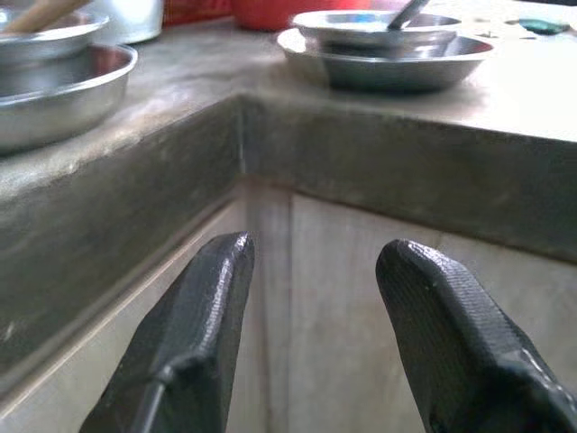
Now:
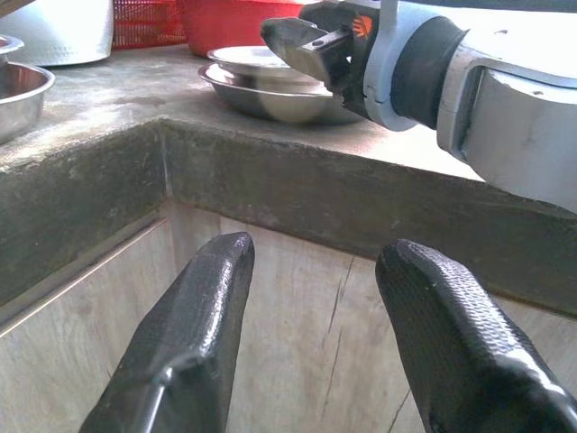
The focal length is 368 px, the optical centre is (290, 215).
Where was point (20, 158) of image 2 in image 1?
[118, 140]
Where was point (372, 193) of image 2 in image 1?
[478, 165]
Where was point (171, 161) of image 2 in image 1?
[248, 138]
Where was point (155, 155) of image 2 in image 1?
[232, 133]
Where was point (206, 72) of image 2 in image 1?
[279, 41]
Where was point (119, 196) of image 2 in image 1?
[202, 176]
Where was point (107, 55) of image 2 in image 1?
[160, 32]
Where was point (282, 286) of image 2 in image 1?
[358, 265]
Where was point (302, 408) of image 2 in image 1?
[370, 385]
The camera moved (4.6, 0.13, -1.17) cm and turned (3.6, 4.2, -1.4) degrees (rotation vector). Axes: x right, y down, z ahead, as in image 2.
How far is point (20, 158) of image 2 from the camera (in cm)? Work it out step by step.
Same point in image 1: (118, 140)
Lens distortion: small
With the camera's turn undone = (118, 140) rotated by (-3.6, -4.2, 1.4) degrees = (88, 157)
Disparity in x = 88 - 20 = 68 px
Pixels from centre = 88 - 290 = -202 px
Depth = (focal length × move right - pixels from centre × move ahead) / disparity = (368 × 4.6 - (-202) × (-1.17)) / 68 = (1692.8 - 236.34) / 68 = 1456.46 / 68 = 21.4 cm
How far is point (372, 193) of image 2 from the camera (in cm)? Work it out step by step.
Same point in image 1: (478, 165)
Lens distortion: small
With the camera's turn undone = (478, 165) rotated by (-3.6, -4.2, 1.4) degrees = (445, 194)
Disparity in x = 445 - 372 = 73 px
Pixels from centre = 445 - 290 = 155 px
Depth = (focal length × move right - pixels from centre × move ahead) / disparity = (368 × 4.6 - 155 × (-1.17)) / 73 = (1692.8 - (-181.35)) / 73 = 1874.15 / 73 = 25.7 cm
